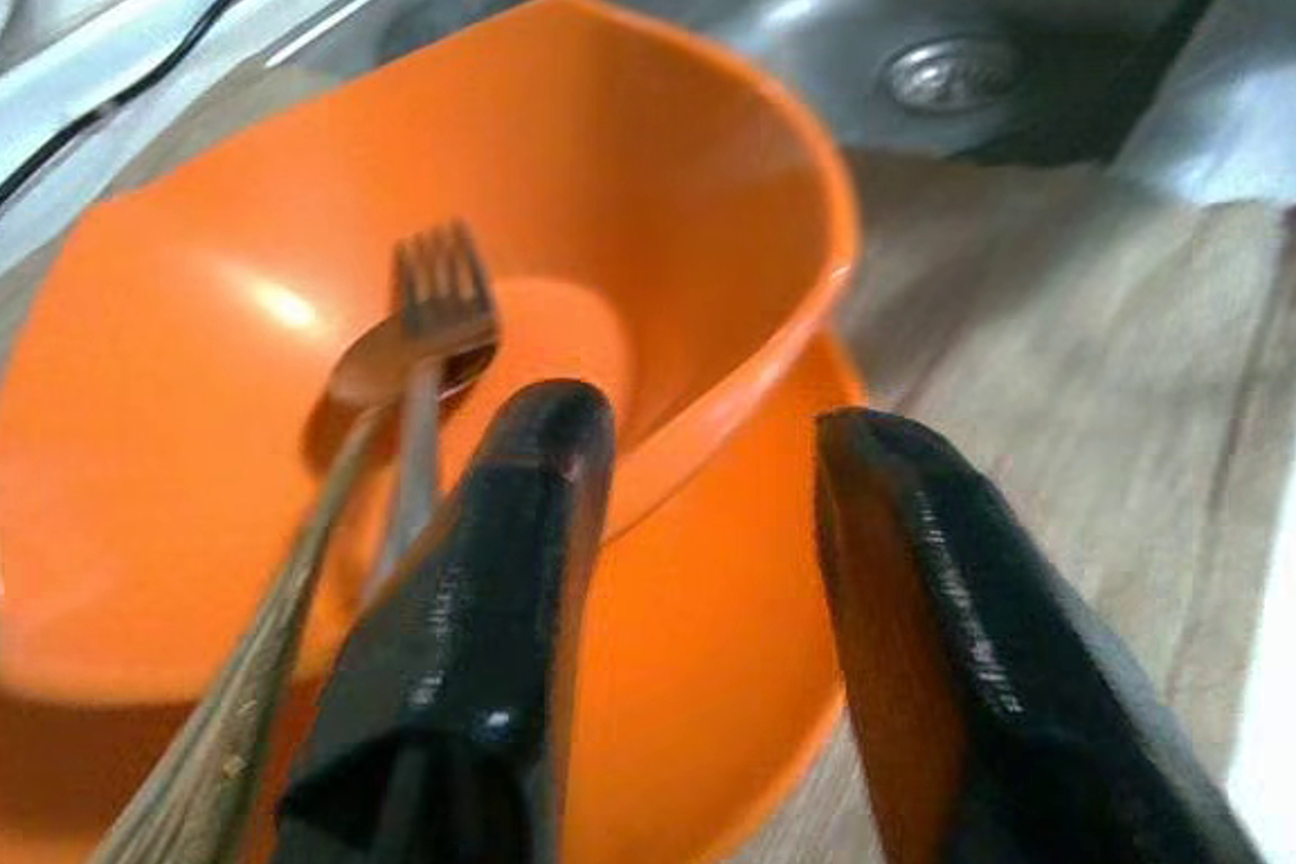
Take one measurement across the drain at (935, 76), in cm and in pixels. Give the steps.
True size ~ 8.7 cm
Edge pixels: (885, 81), (1017, 68)
Size in the image = sqrt((1017 - 885)**2 + (81 - 68)**2) = 133 px
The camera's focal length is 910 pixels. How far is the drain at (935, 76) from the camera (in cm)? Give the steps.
Distance = focal length * true size / size in the image = 910 * 8.7 / 133 = 59.5 cm
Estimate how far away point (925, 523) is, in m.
0.07
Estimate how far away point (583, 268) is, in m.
0.26
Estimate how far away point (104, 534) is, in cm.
19.6
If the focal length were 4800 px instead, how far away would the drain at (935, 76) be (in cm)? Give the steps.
Distance = focal length * true size / size in the image = 4800 * 8.7 / 133 = 314.0 cm
